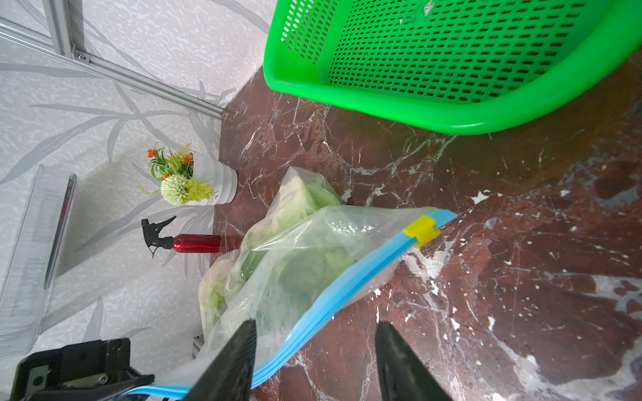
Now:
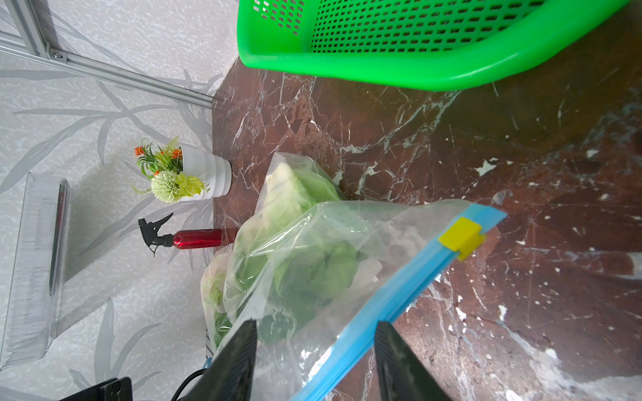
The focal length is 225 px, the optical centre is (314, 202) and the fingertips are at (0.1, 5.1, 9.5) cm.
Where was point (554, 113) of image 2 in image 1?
[535, 158]
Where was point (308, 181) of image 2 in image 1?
[316, 195]
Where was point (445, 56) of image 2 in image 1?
[449, 109]
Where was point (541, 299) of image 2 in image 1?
[523, 312]
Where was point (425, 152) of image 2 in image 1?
[428, 180]
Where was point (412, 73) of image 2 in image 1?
[420, 116]
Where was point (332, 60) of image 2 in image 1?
[350, 95]
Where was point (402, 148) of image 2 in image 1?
[408, 174]
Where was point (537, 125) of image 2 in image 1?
[522, 166]
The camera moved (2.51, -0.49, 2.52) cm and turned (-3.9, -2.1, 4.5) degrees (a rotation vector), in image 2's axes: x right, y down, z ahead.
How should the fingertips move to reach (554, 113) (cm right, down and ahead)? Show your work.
Match in image 1: (535, 158)
Lens distortion: small
Without the rotation = (535, 158) rotated by (3.9, 2.1, -4.5) degrees = (551, 121)
Shift in y = 121 − 113 = 8 px, too small to triangulate
Depth by eye ≈ 14.6 cm
Right of the camera ≈ 15.6 cm
Down from the camera ≈ -5.4 cm
From the fingertips = (right, down, depth) − fingertips = (15.6, -5.4, 14.6) − (0.1, 5.1, 9.5) = (15.5, -10.5, 5.1) cm
Between the fingers? no
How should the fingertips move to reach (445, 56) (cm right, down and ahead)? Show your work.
Match in image 1: (449, 109)
Lens distortion: small
Without the rotation = (449, 109) rotated by (3.9, 2.1, -4.5) degrees = (456, 77)
Shift in y = 77 − 56 = 21 px
Pixels from centre = 77 − 202 = -125 px
Depth = (focal length × move down − pixels from centre × move ahead) / shift = (225 × (-0.49) − (-125) × 2.52) / 21 = (-110.25 − (-315)) / 21 = 204.75 / 21 = 9.8 cm
Right of the camera ≈ 5.7 cm
Down from the camera ≈ -5.9 cm
From the fingertips = (right, down, depth) − fingertips = (5.7, -5.9, 9.8) − (0.1, 5.1, 9.5) = (5.6, -11.0, 0.3) cm
Between the fingers? no
